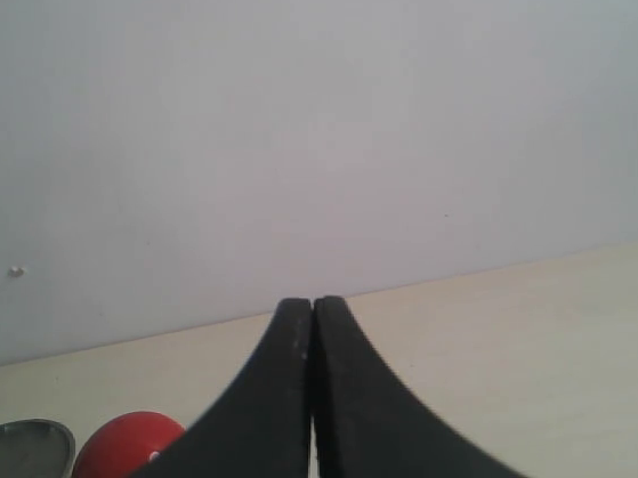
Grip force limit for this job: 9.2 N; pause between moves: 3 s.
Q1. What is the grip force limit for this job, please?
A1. 9.2 N

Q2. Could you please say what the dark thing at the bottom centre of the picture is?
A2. It is the robot's or hand-held device's own dark gripper.

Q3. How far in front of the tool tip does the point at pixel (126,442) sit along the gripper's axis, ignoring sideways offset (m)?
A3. Around 0.220 meters.

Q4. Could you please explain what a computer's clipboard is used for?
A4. It temporarily holds copied or cut data so that it can be pasted elsewhere.

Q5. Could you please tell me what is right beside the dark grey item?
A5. A shiny red rounded object is next to the dark grey item.

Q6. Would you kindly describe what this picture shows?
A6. A dark gripper points over a pale surface in front of a plain whitish wall, with a red rounded object and a dark grey item at the lower left.

